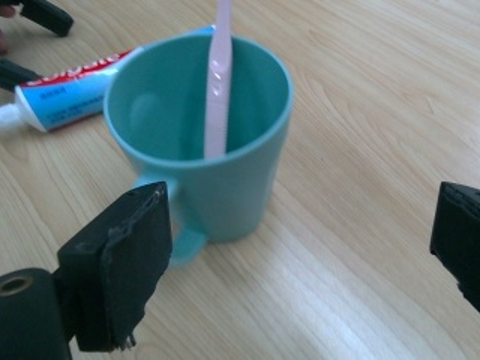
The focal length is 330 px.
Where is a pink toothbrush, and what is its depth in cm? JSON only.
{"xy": [221, 50], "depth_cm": 16.7}
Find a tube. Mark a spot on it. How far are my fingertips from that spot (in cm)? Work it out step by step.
Where the fingertips would meet: pixel (298, 198), depth ≈ 11.2 cm
Tube: pixel (57, 99), depth ≈ 24.4 cm
Forward = object depth − fingertip depth = 24.4 − 11.2 = 13.2 cm
Right of the fingertips ≈ -17.1 cm
Down from the fingertips ≈ -6.7 cm
Total distance = √(forward² + right² + down²) = √(13.2² + (-17.1)² + (-6.7)²) = 22.6 cm
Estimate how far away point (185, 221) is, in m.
0.18
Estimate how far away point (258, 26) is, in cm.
34.9
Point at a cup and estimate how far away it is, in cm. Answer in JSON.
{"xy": [218, 186], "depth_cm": 14.7}
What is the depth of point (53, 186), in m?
0.24
